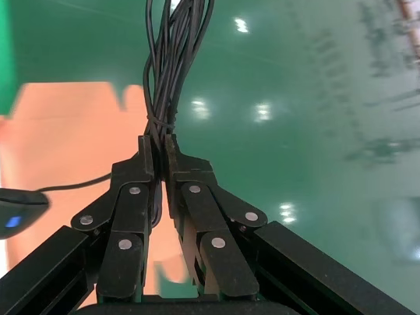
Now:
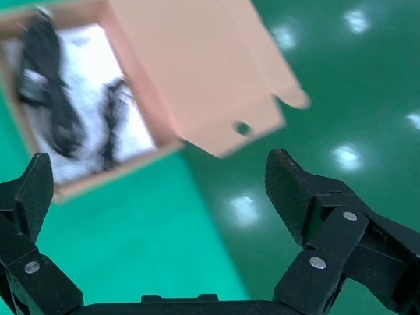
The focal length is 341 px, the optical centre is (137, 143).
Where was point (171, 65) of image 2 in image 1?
[55, 217]
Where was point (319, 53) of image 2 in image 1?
hidden
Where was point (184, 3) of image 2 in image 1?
[92, 144]
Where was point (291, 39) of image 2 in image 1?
hidden
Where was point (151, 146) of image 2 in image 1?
hidden
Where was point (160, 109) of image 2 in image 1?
hidden
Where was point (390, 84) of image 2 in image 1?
hidden
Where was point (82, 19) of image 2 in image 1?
out of view
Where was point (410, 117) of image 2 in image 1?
hidden
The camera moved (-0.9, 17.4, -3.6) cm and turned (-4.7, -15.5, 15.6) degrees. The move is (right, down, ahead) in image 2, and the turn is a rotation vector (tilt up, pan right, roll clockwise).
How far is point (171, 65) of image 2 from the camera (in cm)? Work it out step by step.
Match in image 1: (55, 217)
Lens distortion: small
Corrected for the turn = (55, 217) rotated by (4.7, 15.5, -15.6) degrees = (166, 193)
Parallax in y = 193 - 65 = 128 px
Pixels from centre = 193 - 143 = 50 px
Depth = (focal length × move down - pixels from centre × move ahead) / parallax = (341 × 17.4 - 50 × (-3.6)) / 128 = (5933.4 - (-180)) / 128 = 6113.4 / 128 = 47.8 cm
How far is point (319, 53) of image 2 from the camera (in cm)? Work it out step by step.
Match in image 1: hidden, so can't triangulate
Estimated depth ≈ 59.4 cm
